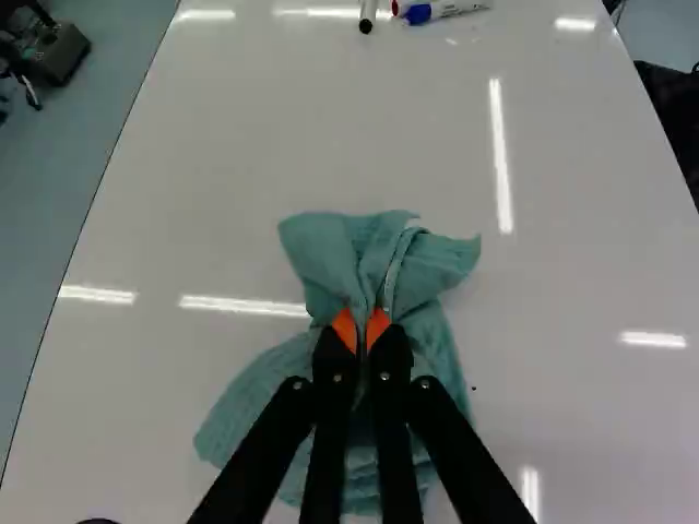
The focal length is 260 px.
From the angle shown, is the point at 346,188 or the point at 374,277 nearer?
the point at 374,277

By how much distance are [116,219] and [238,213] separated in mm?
119

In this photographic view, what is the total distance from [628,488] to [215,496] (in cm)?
26.8

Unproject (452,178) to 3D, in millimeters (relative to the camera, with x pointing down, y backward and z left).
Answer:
(-92, -256, -91)

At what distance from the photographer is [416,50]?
31.1cm

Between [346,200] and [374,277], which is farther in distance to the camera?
[346,200]

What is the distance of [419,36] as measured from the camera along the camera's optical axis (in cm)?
31.9

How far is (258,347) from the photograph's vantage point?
0.207 m

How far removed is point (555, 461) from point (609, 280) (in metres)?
0.156

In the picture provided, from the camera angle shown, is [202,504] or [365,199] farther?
[365,199]

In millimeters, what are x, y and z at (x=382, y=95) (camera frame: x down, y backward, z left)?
(-197, -289, -25)

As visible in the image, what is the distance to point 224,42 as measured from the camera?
0.318 metres

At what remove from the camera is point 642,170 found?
258mm

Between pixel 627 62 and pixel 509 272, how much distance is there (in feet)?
1.110

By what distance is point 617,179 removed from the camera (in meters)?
0.255

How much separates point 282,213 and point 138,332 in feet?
0.512

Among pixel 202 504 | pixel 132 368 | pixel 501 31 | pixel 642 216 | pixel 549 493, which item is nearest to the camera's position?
pixel 202 504

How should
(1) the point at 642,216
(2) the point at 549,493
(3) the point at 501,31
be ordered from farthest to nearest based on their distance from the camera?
(3) the point at 501,31, (1) the point at 642,216, (2) the point at 549,493

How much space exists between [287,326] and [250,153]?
0.599ft

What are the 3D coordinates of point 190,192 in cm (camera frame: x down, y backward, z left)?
(-7.8, -25.2, 16.5)

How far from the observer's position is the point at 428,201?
0.813 ft

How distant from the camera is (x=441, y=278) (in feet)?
0.625

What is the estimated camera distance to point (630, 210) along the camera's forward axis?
9.62 inches
